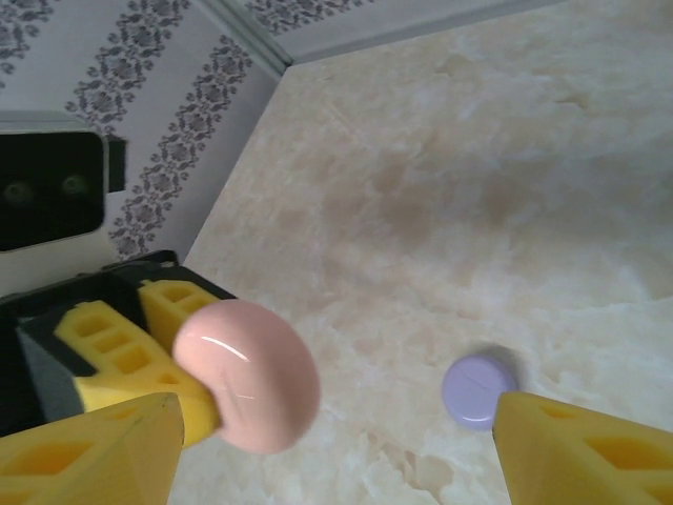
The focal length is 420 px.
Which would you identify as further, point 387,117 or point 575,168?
point 387,117

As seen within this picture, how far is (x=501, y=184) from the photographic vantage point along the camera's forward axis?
1.135 ft

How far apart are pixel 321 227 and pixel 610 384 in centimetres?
31.5

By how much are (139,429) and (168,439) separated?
14 millimetres

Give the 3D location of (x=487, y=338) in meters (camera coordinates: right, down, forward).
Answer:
(0.109, 0.059, 0.300)

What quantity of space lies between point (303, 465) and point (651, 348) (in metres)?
0.28

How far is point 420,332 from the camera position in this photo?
1.109 ft

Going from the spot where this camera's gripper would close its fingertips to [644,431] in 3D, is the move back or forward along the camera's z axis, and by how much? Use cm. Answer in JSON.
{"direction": "back", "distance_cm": 2.3}

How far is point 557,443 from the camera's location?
0.07 metres

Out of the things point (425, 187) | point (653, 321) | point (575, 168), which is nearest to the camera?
point (653, 321)

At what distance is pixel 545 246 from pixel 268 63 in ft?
2.11

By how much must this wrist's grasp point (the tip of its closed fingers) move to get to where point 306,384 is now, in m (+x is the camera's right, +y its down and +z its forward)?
(-0.009, 0.000, 0.020)

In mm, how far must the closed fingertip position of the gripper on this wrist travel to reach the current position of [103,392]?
69

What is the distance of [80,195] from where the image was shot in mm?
151

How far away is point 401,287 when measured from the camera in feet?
1.21

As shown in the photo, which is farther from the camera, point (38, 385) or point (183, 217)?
point (183, 217)

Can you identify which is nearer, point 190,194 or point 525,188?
point 525,188

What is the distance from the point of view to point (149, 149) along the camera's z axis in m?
0.67

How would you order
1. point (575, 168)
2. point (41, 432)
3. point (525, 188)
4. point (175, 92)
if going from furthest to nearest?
point (175, 92)
point (525, 188)
point (575, 168)
point (41, 432)

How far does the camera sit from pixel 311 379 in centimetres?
11.5

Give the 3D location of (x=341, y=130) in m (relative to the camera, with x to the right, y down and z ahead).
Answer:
(0.006, -0.162, 0.533)

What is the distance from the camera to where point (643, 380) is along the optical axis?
23.2 cm

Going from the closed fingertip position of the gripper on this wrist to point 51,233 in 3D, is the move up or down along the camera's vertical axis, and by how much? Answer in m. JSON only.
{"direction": "up", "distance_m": 0.044}

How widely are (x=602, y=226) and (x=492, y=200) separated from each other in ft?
0.28

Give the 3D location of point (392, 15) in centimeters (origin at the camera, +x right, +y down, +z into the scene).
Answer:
(7.5, -32.3, 54.9)

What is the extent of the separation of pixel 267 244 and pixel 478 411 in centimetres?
34.5

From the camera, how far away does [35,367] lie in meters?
0.13
